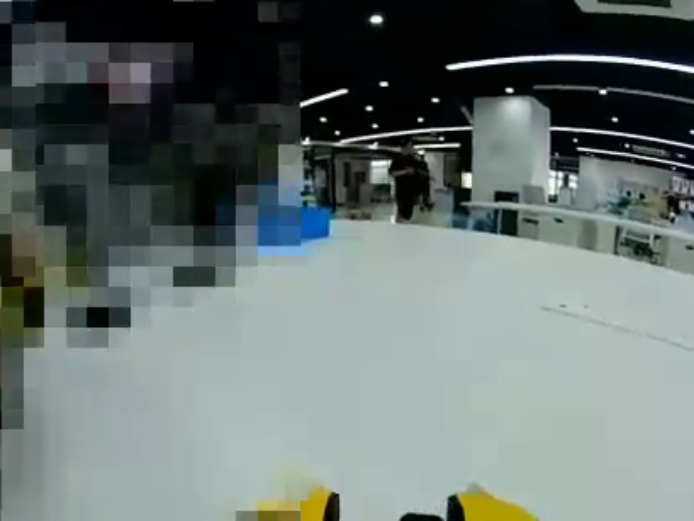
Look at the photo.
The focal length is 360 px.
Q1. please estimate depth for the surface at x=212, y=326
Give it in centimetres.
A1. Somewhere near 40.9 centimetres.

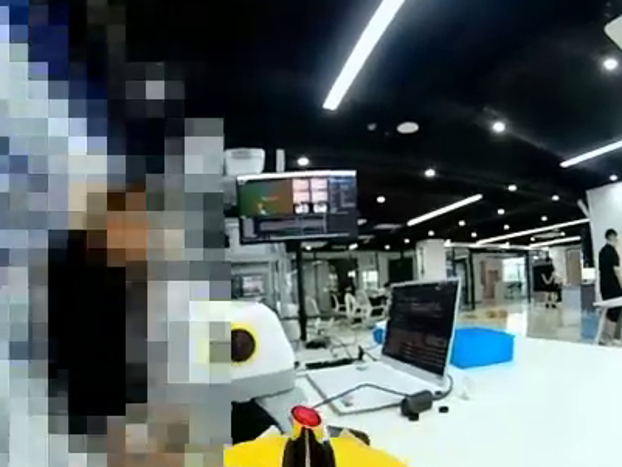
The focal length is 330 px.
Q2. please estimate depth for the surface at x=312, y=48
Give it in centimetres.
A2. Somewhere near 233.5 centimetres.

